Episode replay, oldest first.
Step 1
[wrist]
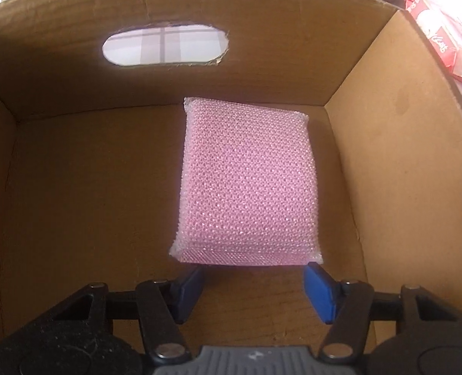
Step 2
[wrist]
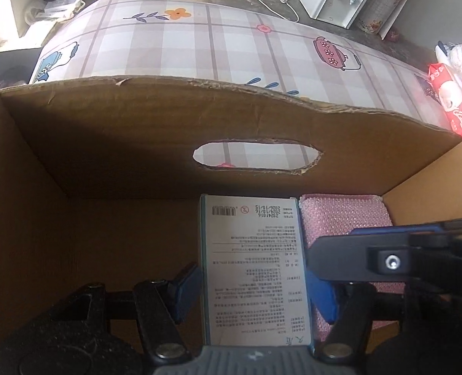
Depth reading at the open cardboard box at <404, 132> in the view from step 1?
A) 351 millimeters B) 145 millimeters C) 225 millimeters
B)
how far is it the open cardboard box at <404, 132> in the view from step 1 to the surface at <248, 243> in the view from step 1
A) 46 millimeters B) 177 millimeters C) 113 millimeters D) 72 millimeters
C)
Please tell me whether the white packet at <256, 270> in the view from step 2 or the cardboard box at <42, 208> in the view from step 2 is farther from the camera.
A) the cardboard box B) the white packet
B)
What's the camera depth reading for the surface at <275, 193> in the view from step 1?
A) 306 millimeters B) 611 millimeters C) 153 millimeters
C)
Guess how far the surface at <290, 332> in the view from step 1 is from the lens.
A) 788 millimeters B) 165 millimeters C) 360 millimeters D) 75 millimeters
B)
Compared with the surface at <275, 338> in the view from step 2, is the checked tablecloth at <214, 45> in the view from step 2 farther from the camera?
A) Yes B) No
A)
